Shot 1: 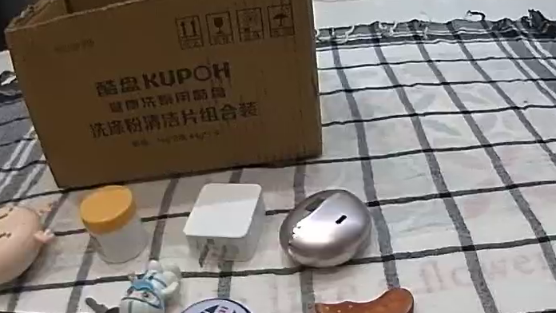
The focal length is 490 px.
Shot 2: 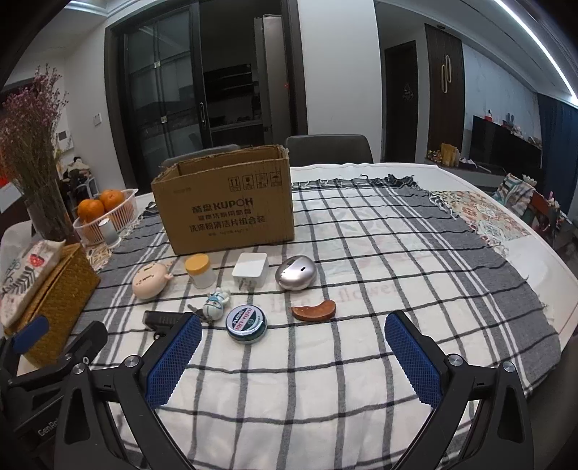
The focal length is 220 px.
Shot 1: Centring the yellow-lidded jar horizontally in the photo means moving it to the right.
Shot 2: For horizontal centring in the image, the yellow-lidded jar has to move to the right.
